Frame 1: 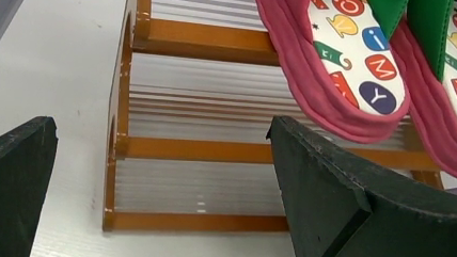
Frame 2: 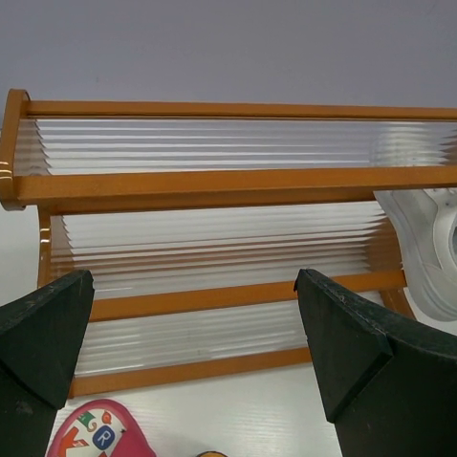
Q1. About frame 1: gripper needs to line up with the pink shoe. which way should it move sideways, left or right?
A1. right

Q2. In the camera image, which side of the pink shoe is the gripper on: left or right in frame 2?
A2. right

